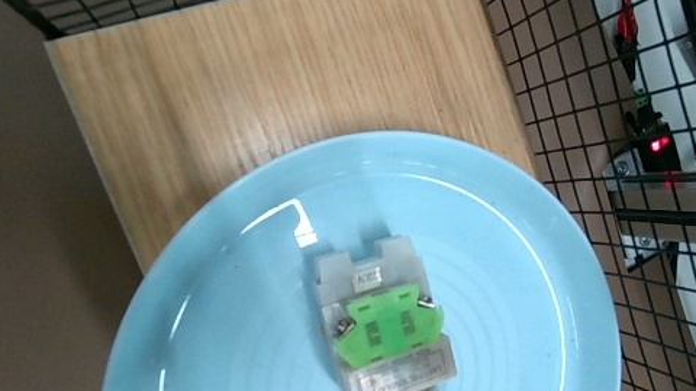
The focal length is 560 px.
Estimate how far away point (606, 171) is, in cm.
43.3
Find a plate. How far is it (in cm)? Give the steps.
Position in the image: (219, 335)
Edge pixels: (116, 341), (618, 341)
Size in the image = 618 - 116 = 502 px
Actual size ~ 17.8 cm
Distance = focal length * actual size / size in the image = 560 * 17.8 / 502 = 19.9 cm
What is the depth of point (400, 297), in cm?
18.5
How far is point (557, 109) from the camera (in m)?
0.416
